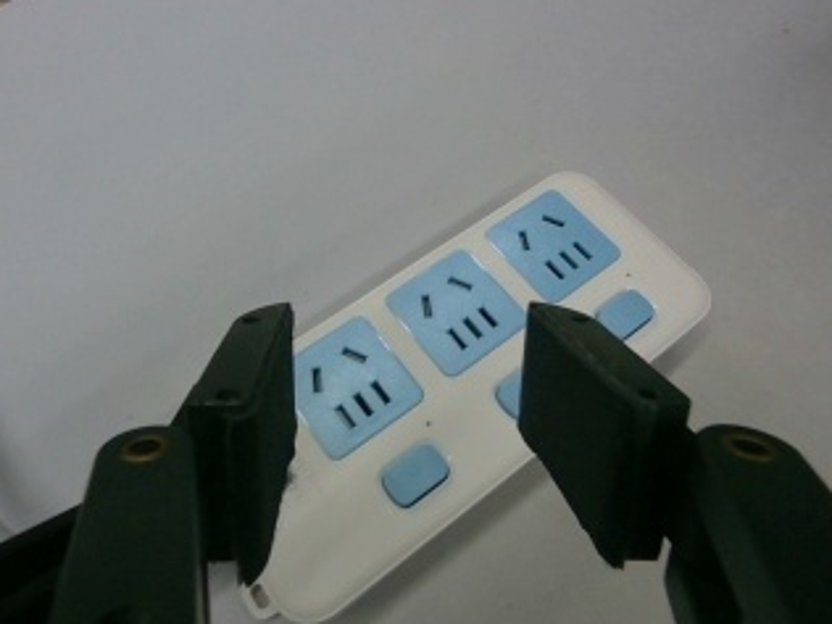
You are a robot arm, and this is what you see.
<question>Judging by the image, how wide do you think the blue switch at column 414, row 472 is?</question>
<answer>1.3 cm</answer>
<question>How far does the blue switch at column 414, row 472 lie from the point of view of this shot?
(a) 68.5 cm
(b) 33.2 cm
(c) 16.1 cm
(d) 7.8 cm</question>
<answer>c</answer>
<question>Longest side of the blue switch at column 414, row 472 — how long?
(a) 3.3 cm
(b) 1.9 cm</question>
<answer>b</answer>
